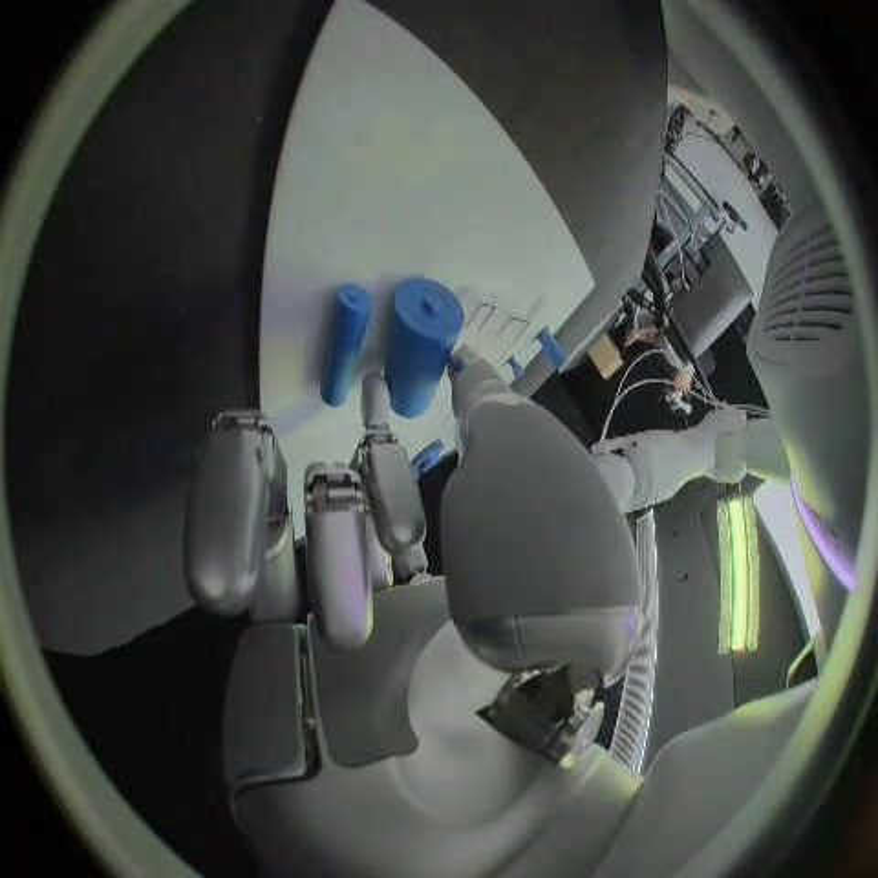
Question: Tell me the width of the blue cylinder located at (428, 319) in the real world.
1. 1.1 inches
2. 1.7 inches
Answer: 1

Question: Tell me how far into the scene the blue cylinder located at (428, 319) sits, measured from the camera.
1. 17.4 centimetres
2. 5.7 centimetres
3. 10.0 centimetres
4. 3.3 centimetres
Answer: 3

